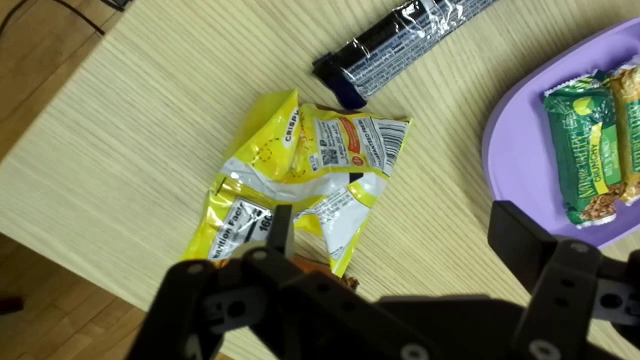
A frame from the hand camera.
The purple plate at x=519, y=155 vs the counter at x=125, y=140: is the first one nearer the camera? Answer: no
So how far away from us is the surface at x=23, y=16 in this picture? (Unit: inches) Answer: approximately 33in
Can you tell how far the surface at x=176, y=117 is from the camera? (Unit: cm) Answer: approximately 25cm
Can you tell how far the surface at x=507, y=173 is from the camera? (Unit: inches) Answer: approximately 12in
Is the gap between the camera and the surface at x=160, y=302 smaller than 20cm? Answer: yes
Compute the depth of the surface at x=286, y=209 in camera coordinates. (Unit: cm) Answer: approximately 15cm
